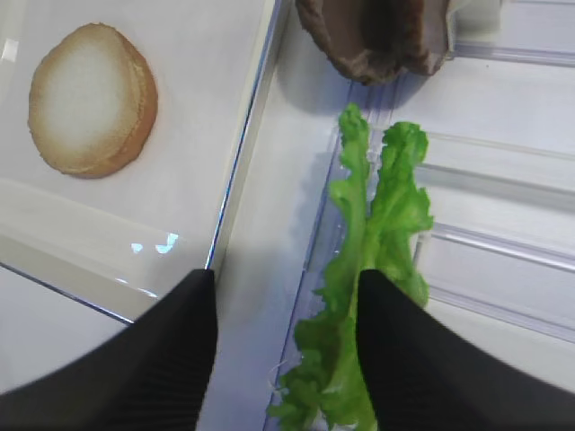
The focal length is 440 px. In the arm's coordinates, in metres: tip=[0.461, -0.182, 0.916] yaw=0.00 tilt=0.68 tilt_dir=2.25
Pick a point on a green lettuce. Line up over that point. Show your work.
Green lettuce: at (326, 385)
Spot straight below the gripper: (381, 279)
Gap right in the picture ~ 0.001 m
Gap up in the picture ~ -0.031 m
Picture right, in the arm's axes = (cos(yaw), sin(yaw)) = (cos(0.00), sin(0.00)) = (1.000, 0.000)
Picture up, in the arm's axes = (-sin(yaw), cos(yaw)) = (0.000, 1.000)
Move = gap right * picture right + gap up * picture up = 0.001 * (1.000, 0.000) + (-0.031) * (0.000, 1.000) = (0.001, -0.031) m
Goal = tip + move = (0.461, -0.182) + (0.001, -0.031) = (0.462, -0.213) m
Length of the move = sqrt(0.001**2 + (-0.031)**2) = 0.031 m
Already lined up (within 0.02 m)? 0.031 >= 0.02, so no
